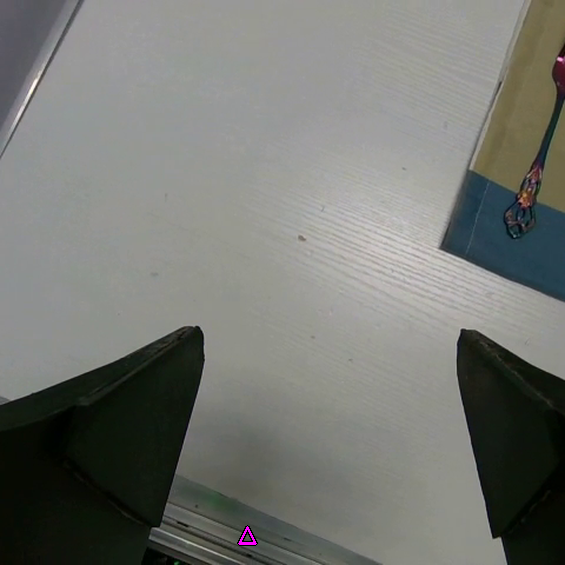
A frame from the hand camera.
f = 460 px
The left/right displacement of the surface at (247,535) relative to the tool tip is 68 millimetres to the left.
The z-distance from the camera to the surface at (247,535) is 351 millimetres.
